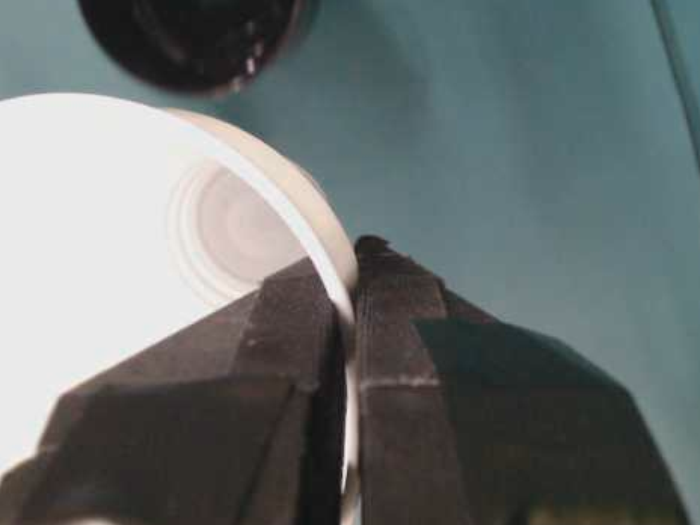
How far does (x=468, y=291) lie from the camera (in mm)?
378

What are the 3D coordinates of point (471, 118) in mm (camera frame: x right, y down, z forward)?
(46, -55, 360)

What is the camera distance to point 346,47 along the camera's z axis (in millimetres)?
358

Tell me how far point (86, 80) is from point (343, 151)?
0.338ft

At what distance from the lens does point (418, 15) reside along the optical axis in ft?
1.16

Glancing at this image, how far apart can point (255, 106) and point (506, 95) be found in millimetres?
96

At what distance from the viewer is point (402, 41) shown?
35.5 cm

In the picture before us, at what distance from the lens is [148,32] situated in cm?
33.8

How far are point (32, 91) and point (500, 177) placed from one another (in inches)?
7.28

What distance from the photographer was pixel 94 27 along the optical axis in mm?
308

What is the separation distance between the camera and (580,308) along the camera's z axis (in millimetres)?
375

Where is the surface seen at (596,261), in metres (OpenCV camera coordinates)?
(0.097, 0.000, 0.370)

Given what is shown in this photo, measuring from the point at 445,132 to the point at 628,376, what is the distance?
4.93 inches

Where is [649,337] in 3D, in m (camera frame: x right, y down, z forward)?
(0.121, 0.030, 0.376)

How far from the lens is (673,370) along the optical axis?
1.242 ft

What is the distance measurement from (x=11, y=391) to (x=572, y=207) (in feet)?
0.85

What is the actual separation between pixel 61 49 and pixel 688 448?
30.0cm

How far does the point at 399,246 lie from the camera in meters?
0.38
